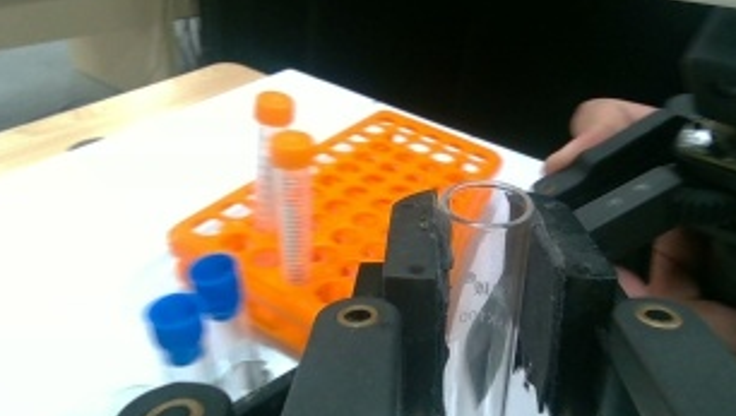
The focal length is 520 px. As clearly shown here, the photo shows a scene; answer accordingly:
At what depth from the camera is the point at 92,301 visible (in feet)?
1.060

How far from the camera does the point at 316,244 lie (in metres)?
0.311

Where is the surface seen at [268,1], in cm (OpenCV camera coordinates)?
(-25.7, -54.3, 142.0)

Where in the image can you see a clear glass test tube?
(487, 325)

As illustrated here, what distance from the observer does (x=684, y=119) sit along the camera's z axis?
15.4 cm

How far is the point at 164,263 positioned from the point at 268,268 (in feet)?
0.334

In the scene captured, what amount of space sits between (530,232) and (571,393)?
0.027m

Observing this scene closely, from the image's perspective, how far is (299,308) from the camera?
269 mm

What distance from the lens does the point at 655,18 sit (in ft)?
2.932

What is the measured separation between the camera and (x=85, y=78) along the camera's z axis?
207.8 centimetres

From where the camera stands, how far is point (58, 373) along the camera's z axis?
281 millimetres

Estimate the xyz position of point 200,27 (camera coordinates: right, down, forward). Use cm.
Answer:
(-44.4, -48.3, 146.6)

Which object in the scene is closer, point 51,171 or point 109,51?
point 51,171

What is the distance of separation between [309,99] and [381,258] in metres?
0.326

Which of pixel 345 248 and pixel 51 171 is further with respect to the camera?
pixel 51 171

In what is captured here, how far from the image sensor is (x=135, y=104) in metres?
0.579

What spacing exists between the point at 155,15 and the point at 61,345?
1667 mm

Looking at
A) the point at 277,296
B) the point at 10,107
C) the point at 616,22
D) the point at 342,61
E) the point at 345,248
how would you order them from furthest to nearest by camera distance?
the point at 10,107 > the point at 342,61 > the point at 616,22 > the point at 345,248 > the point at 277,296
